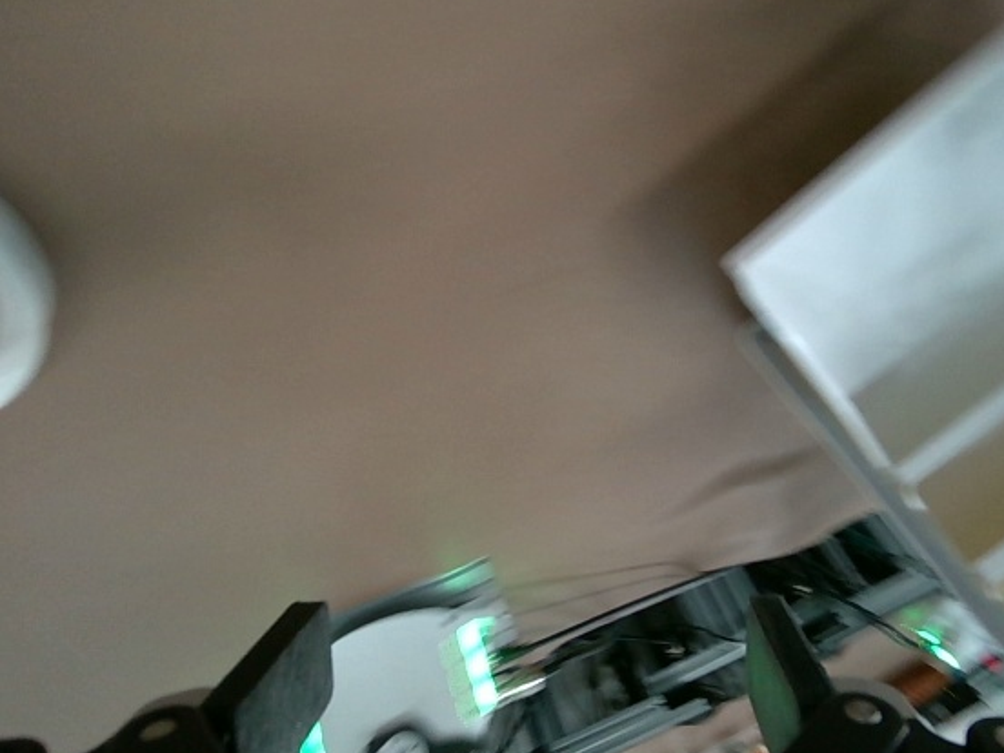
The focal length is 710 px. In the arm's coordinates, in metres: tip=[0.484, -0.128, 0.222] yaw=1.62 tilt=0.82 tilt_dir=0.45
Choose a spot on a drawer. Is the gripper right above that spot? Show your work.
Drawer: pixel (946, 293)
Going straight down, the gripper lands at: (358, 144)
Offset right in the picture ≈ 0.308 m
Offset up in the picture ≈ -0.132 m
Picture right, in the arm's axes = (cos(yaw), sin(yaw)) = (cos(1.62), sin(1.62)) = (-0.049, 0.999)
Picture up, in the arm's axes = (-sin(yaw), cos(yaw)) = (-0.999, -0.049)
Move = offset right · picture right + offset up · picture up = 0.308 · (-0.049, 0.999) + (-0.132) · (-0.999, -0.049) = (0.117, 0.314) m
New position = tip + move = (0.484, -0.128) + (0.117, 0.314) = (0.601, 0.186) m
Length of the move = √(0.117² + 0.314²) = 0.335 m
Lined up (within 0.02 m)? 0.335 ≥ 0.02, so no
